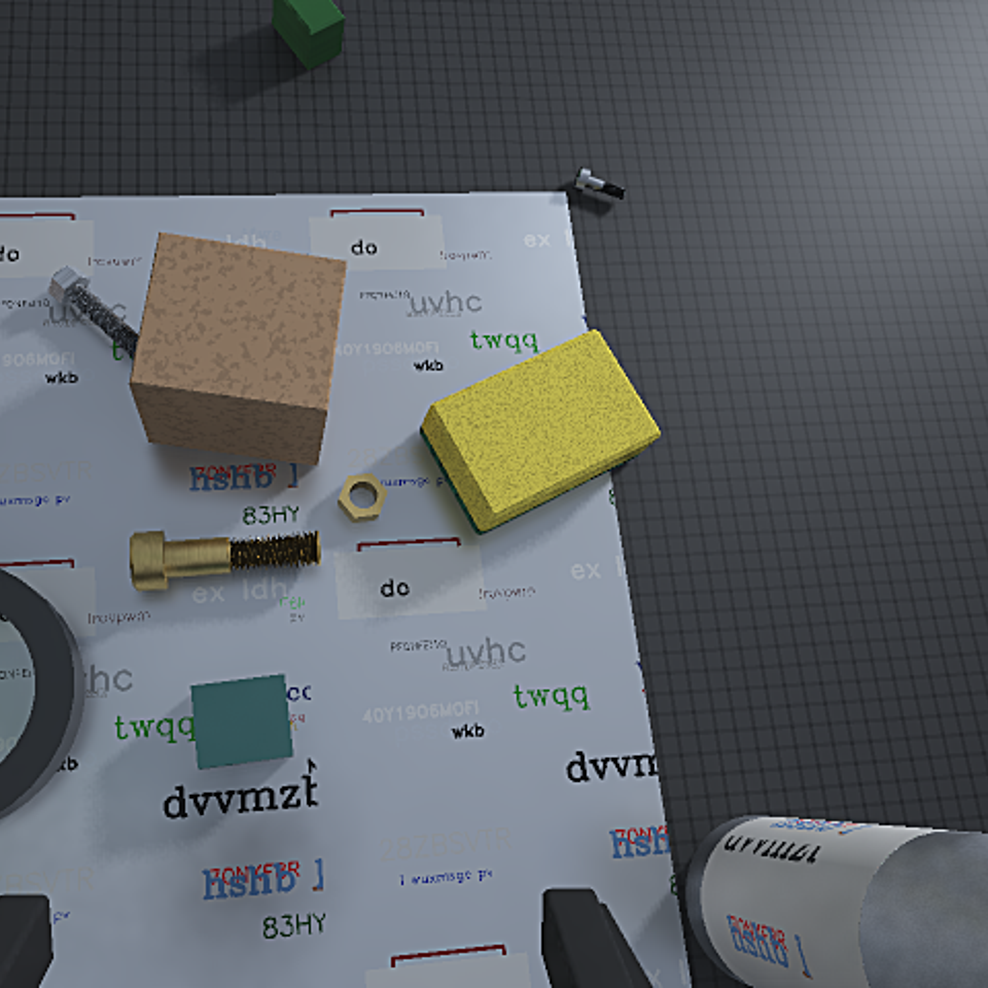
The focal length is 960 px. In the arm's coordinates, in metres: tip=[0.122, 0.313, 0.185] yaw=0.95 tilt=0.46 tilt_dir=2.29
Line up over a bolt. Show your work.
Bolt: at (213, 556)
Where the gripper would land: (272, 825)
Offset right in the image ≈ -0.026 m
Offset up in the image ≈ 0.107 m
Image right, in the arm's axes = (cos(yaw), sin(yaw)) = (cos(0.95), sin(0.95)) = (0.582, 0.813)
Image up, in the arm's axes = (-sin(yaw), cos(yaw)) = (-0.813, 0.582)
Move = offset right · image right + offset up · image up = -0.026 · (0.582, 0.813) + 0.107 · (-0.813, 0.582) = (-0.102, 0.041) m
Goal = tip + move = (0.122, 0.313) + (-0.102, 0.041) = (0.020, 0.354) m
Length of the move = √((-0.102)² + 0.041²) = 0.110 m
Lined up to begin with (within 0.02 m)? 0.110 ≥ 0.02, so no
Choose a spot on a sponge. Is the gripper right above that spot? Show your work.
Sponge: at (536, 431)
Where the gripper would land: (272, 825)
Offset right in the image ≈ 0.112 m
Offset up in the image ≈ 0.162 m
Image right, in the arm's axes = (cos(yaw), sin(yaw)) = (cos(0.95), sin(0.95)) = (0.582, 0.813)
Image up, in the arm's axes = (-sin(yaw), cos(yaw)) = (-0.813, 0.582)
Move = offset right · image right + offset up · image up = 0.112 · (0.582, 0.813) + 0.162 · (-0.813, 0.582) = (-0.067, 0.185) m
Goal = tip + move = (0.122, 0.313) + (-0.067, 0.185) = (0.055, 0.498) m
Length of the move = √((-0.067)² + 0.185²) = 0.197 m
Lined up (within 0.02 m)? 0.197 ≥ 0.02, so no
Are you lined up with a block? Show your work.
Block: at (241, 721)
Where the gripper would land: (272, 825)
Offset right in the image ≈ -0.013 m
Offset up in the image ≈ 0.040 m
Image right, in the arm's axes = (cos(yaw), sin(yaw)) = (cos(0.95), sin(0.95)) = (0.582, 0.813)
Image up, in the arm's axes = (-sin(yaw), cos(yaw)) = (-0.813, 0.582)
Move = offset right · image right + offset up · image up = -0.013 · (0.582, 0.813) + 0.040 · (-0.813, 0.582) = (-0.040, 0.013) m
Goal = tip + move = (0.122, 0.313) + (-0.040, 0.013) = (0.082, 0.326) m
Length of the move = √((-0.040)² + 0.013²) = 0.042 m
Lined up (within 0.02 m)? 0.042 ≥ 0.02, so no
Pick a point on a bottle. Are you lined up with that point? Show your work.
Bottle: at (859, 904)
Where the gripper would land: (272, 825)
Offset right in the image ≈ 0.174 m
Offset up in the image ≈ -0.020 m
Image right, in the arm's axes = (cos(yaw), sin(yaw)) = (cos(0.95), sin(0.95)) = (0.582, 0.813)
Image up, in the arm's axes = (-sin(yaw), cos(yaw)) = (-0.813, 0.582)
Move = offset right · image right + offset up · image up = 0.174 · (0.582, 0.813) + (-0.020) · (-0.813, 0.582) = (0.118, 0.130) m
Goal = tip + move = (0.122, 0.313) + (0.118, 0.130) = (0.240, 0.443) m
Length of the move = √(0.118² + 0.130²) = 0.176 m
Lined up (within 0.02 m)? 0.176 ≥ 0.02, so no
